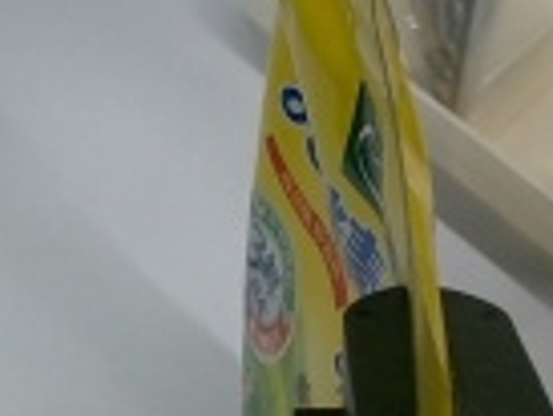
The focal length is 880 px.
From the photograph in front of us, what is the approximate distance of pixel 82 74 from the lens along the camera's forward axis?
394mm

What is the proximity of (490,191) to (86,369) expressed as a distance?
0.540 ft

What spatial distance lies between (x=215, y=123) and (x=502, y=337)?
289 millimetres

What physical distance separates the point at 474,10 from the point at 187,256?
14.3 centimetres

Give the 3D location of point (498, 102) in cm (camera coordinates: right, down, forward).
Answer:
(8.7, -4.0, 34.2)

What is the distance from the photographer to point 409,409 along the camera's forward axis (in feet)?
0.268

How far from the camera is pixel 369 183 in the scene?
11.4cm

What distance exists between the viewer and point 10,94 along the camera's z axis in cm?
39.2

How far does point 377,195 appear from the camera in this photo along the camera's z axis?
0.110m

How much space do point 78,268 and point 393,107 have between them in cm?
27.5

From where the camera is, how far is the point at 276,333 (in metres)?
0.180

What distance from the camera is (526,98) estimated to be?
1.180 feet

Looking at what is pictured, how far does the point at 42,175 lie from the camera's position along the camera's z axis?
0.371m

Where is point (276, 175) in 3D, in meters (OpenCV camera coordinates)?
(0.000, -0.006, 0.168)

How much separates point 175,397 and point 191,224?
72 millimetres

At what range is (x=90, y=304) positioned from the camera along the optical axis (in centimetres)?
34.1

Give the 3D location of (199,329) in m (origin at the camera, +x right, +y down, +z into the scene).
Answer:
(-0.028, 0.046, 0.333)
